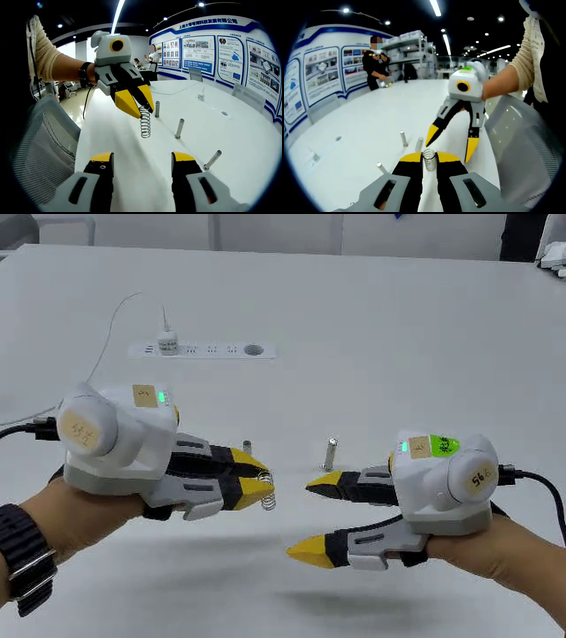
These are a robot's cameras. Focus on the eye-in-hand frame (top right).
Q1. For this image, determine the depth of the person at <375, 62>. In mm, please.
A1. 1197 millimetres

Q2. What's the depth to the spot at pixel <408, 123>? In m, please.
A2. 0.388 metres

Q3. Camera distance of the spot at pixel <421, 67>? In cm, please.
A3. 226.4 centimetres

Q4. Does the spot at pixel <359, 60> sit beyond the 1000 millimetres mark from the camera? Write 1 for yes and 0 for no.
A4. 1

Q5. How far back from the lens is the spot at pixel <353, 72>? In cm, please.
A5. 161.1 centimetres

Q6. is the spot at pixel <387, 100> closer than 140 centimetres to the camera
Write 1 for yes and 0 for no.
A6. 1

